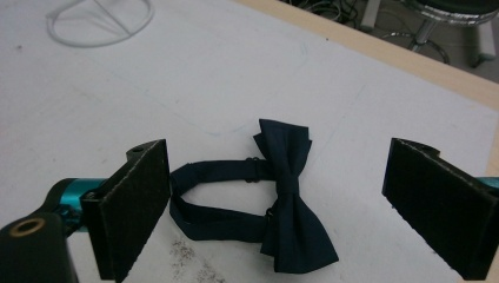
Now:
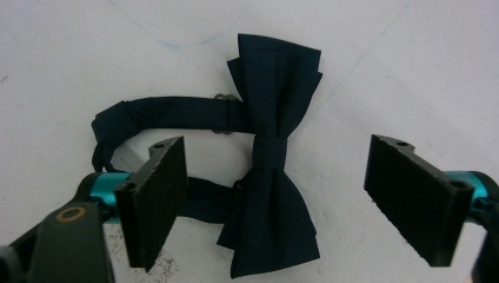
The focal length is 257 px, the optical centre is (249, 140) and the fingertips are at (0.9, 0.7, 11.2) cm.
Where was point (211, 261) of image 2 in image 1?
[254, 277]
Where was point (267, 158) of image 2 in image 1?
[287, 186]
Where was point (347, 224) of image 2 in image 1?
[354, 237]
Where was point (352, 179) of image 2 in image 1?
[348, 205]
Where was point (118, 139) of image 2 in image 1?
[184, 188]
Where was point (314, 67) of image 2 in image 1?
[306, 136]
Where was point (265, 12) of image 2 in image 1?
[270, 112]
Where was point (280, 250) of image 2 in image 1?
[308, 254]
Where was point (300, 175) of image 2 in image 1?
[311, 204]
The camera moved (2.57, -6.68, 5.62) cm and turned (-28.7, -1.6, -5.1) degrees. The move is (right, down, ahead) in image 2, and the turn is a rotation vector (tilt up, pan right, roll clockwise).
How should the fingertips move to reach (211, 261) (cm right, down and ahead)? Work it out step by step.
Match in image 1: (254, 277)
Lens distortion: small
Corrected for the turn = (254, 277) rotated by (28.7, 1.6, 5.1) degrees = (255, 138)
Parallax in y = 138 - 261 = -123 px
Pixels from centre = 138 - 140 = -2 px
Depth = (focal length * move down - pixels from centre * move ahead) / parallax = (257 * (-6.68) - (-2) * 5.62) / (-123) = (-1716.76 - (-11.24)) / (-123) = -1705.52 / (-123) = 13.9 cm
Right of the camera = (x - centre x) * depth / focal length = (211 - 249) * 13.9 / 257 = -2.1 cm
Down from the camera = (y - centre y) * depth / focal length = (261 - 140) * 13.9 / 257 = 6.5 cm
Offset = (right, down, depth) - fingertips = (-2.1, 6.5, 13.9) - (0.9, 0.7, 11.2) = (-3.0, 5.8, 2.7) cm
If I closed now, would that point be between the fingertips? no
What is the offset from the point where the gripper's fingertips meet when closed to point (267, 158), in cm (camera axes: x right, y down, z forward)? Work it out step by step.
Match in image 1: (287, 186)
Lens distortion: small
Corrected for the turn = (287, 186) rotated by (28.7, 1.6, 5.1) degrees = (298, 58)
Parallax in y = 58 - 158 = -100 px
Pixels from centre = 58 - 140 = -82 px
Depth = (focal length * move down - pixels from centre * move ahead) / parallax = (257 * (-6.68) - (-82) * 5.62) / (-100) = (-1716.76 - (-460.84)) / (-100) = -1255.92 / (-100) = 12.6 cm
Right of the camera = (x - centre x) * depth / focal length = (267 - 249) * 12.6 / 257 = 0.9 cm
Down from the camera = (y - centre y) * depth / focal length = (158 - 140) * 12.6 / 257 = 0.9 cm
Offset = (right, down, depth) - fingertips = (0.9, 0.9, 12.6) - (0.9, 0.7, 11.2) = (0.0, 0.2, 1.4) cm
If I closed now, would that point be between the fingertips? maybe
